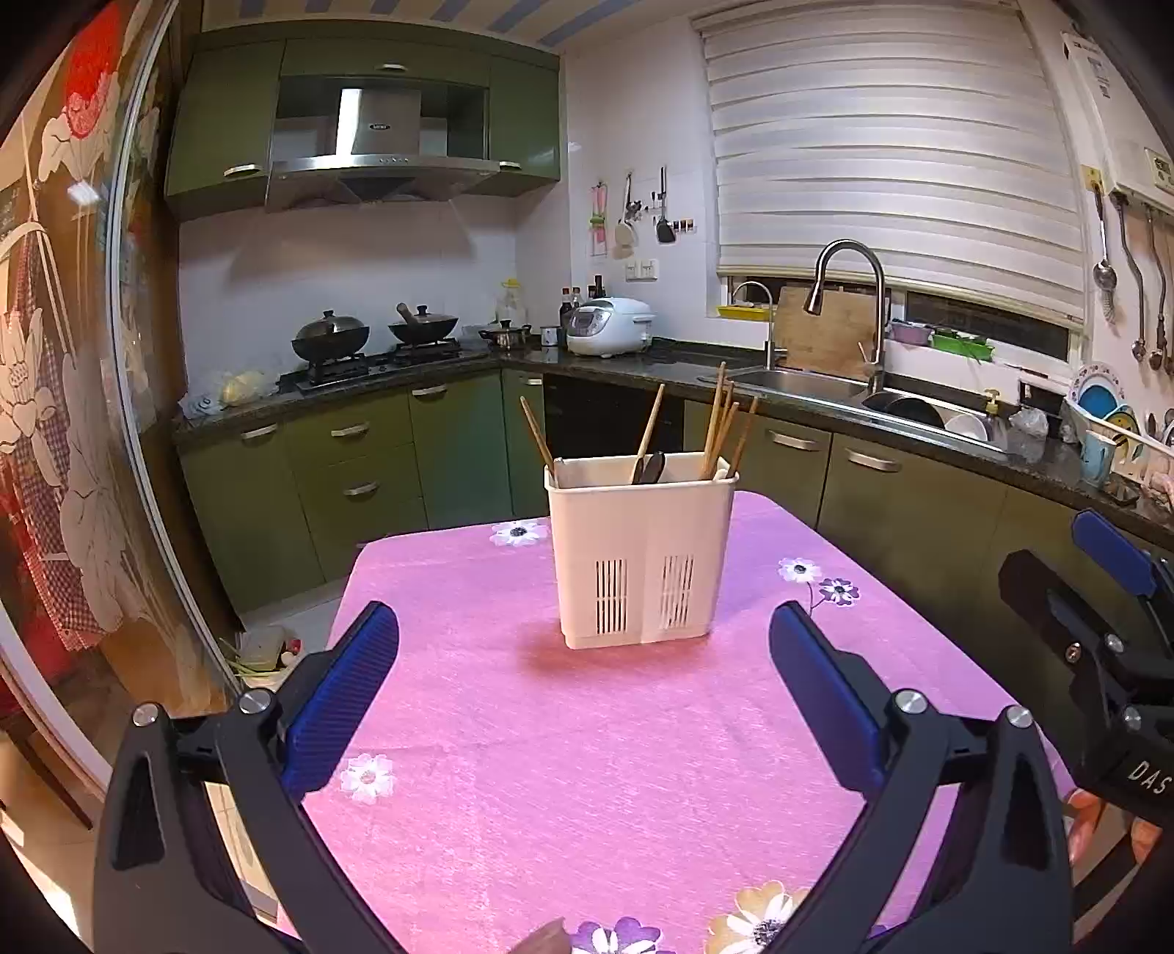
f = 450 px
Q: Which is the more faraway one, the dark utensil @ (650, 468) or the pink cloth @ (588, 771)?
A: the dark utensil
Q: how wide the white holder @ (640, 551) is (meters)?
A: about 0.135m
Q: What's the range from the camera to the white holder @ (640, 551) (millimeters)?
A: about 341mm
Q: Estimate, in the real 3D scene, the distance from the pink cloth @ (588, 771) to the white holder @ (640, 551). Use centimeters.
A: about 17.0cm
